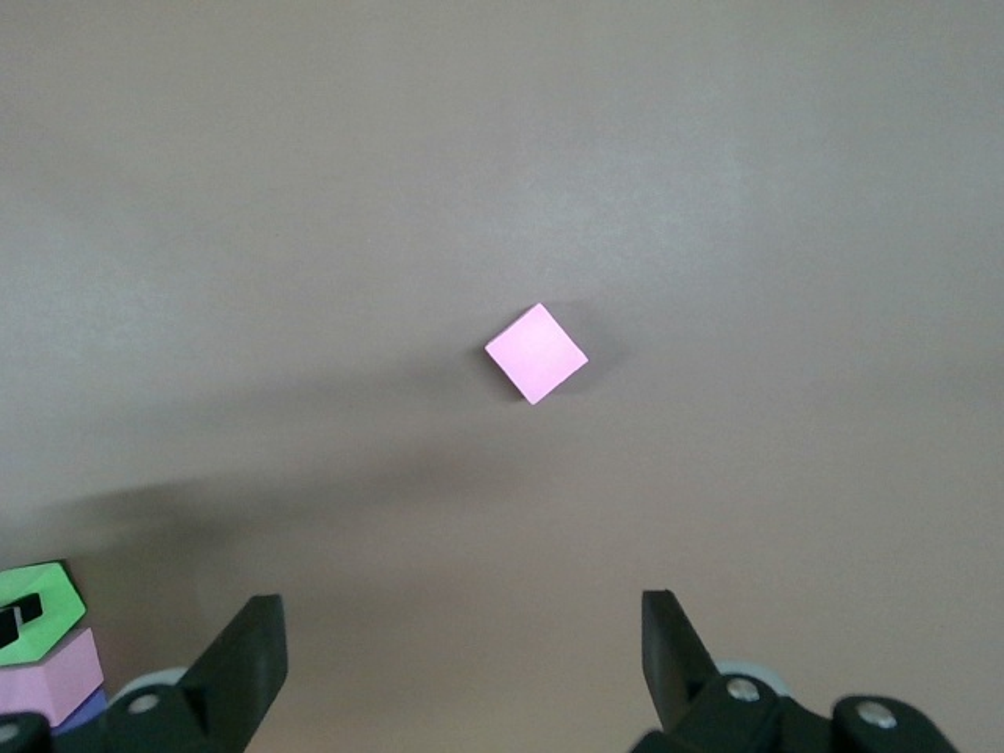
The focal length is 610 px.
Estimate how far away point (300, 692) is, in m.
0.608
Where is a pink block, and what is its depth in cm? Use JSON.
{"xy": [50, 686], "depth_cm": 53.2}
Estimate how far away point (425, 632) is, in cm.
59.8
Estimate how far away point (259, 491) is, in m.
0.579
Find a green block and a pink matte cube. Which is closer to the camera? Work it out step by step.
Green block: at (47, 579), depth ~ 55.1 cm
Pink matte cube: at (538, 356), depth ~ 49.9 cm
Comparison: 49.9 < 55.1
Answer: pink matte cube
